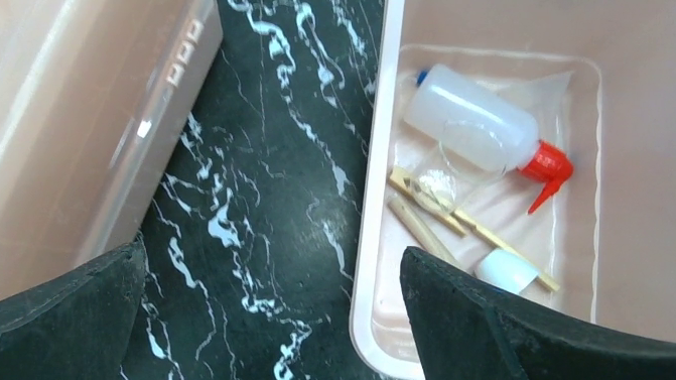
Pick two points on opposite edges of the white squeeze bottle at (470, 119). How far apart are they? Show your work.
Actual span: about 14.9 cm
Edge pixels: (420, 82), (560, 186)
Apparent span = sqrt((560 - 420)^2 + (186 - 82)^2) = 174 px
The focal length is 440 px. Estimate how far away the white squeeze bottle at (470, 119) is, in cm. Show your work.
Distance = focal length * actual span / apparent span = 440 * 14.9 / 174 = 37.7 cm
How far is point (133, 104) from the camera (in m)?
0.328
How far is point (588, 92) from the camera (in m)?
0.386
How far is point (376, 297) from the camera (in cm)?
40.1
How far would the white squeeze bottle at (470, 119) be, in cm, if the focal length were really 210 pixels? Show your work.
Distance = focal length * actual span / apparent span = 210 * 14.9 / 174 = 18.0 cm
